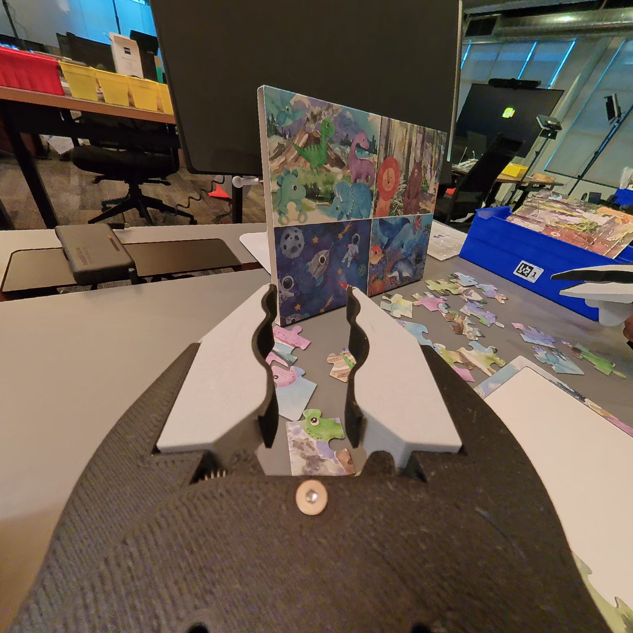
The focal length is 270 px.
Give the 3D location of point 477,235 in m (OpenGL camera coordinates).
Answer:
(0.344, 0.174, -0.567)

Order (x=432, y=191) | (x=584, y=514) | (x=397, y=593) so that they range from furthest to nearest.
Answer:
(x=432, y=191) → (x=584, y=514) → (x=397, y=593)

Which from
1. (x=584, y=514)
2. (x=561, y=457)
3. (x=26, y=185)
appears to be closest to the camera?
(x=584, y=514)

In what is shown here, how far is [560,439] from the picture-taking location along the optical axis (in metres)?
0.25

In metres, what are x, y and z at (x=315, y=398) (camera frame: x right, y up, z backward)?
(-0.001, -0.074, -0.241)

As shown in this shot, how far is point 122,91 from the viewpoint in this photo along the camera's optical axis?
3.547ft

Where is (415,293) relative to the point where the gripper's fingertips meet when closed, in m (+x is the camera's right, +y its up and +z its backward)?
(0.161, 0.023, -0.282)

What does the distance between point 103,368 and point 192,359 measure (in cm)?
19.9

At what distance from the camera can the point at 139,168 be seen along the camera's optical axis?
161.3cm

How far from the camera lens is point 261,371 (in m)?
0.08

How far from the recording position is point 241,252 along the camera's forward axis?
44.1 centimetres

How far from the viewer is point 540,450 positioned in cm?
23.9

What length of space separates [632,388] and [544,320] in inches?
5.36

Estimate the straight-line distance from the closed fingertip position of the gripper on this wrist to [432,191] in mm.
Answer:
362

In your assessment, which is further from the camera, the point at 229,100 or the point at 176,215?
the point at 176,215

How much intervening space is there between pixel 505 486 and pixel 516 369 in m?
0.34

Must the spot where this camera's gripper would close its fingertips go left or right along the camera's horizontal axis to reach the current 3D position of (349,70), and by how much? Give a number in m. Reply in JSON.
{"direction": "right", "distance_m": 0.038}

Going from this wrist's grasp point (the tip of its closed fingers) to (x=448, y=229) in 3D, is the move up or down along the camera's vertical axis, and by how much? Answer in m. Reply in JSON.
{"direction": "up", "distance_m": 0.239}

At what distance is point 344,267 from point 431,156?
0.21 meters

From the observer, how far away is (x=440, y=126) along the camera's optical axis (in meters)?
0.43

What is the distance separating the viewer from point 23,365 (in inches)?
8.43

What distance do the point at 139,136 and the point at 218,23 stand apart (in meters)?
1.57

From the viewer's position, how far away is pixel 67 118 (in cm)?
114.0

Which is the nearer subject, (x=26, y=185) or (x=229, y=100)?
(x=229, y=100)

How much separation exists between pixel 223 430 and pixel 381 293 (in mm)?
377

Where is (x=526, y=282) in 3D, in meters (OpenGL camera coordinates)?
(0.419, 0.069, -0.530)
